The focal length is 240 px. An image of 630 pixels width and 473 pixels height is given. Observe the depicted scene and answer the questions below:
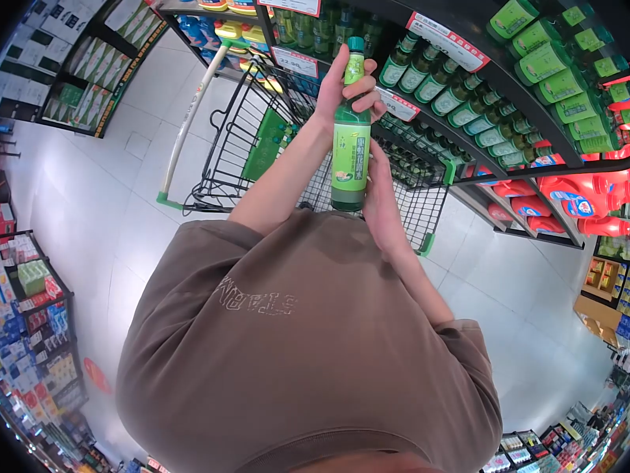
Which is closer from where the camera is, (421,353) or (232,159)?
(421,353)

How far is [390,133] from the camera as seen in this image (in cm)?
78.4

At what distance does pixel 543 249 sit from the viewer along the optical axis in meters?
1.383

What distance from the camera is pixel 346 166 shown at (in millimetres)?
304

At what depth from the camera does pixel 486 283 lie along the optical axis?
143.7 cm

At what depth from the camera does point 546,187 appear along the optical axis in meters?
0.559

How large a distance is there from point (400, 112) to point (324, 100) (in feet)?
1.300

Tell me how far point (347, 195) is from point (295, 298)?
0.161 m

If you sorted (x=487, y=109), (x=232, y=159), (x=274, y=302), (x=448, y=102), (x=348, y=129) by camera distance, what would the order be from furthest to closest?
(x=232, y=159) > (x=448, y=102) > (x=487, y=109) > (x=348, y=129) > (x=274, y=302)

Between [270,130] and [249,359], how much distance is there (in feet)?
2.555

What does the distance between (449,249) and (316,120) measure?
4.819 ft

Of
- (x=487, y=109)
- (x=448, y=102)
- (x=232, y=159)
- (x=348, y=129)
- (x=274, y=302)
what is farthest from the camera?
(x=232, y=159)

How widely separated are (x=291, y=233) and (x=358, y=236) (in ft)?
0.398

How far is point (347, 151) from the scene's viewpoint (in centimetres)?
29.2

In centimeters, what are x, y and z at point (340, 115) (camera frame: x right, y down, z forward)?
(3.1, -15.5, 28.4)

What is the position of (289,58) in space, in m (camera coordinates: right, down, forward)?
(-0.075, -0.488, 0.535)

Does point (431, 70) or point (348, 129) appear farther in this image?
point (431, 70)

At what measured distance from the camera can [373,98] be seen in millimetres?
253

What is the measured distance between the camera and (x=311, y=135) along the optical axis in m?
0.322

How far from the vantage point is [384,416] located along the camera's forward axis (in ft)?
0.508

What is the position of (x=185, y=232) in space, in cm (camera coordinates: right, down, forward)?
(-18.5, -0.6, 31.2)

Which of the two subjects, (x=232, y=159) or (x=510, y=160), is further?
(x=232, y=159)

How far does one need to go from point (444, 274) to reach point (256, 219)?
1502mm
